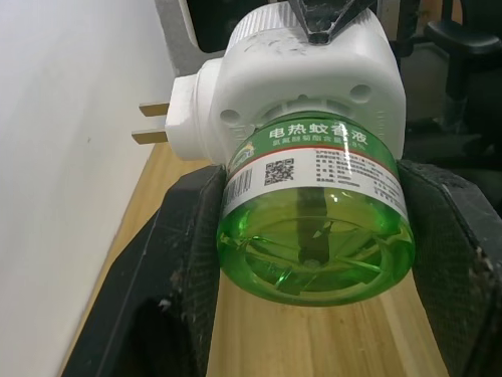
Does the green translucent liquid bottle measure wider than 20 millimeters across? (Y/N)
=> Y
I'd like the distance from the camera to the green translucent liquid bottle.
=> About 72 millimeters
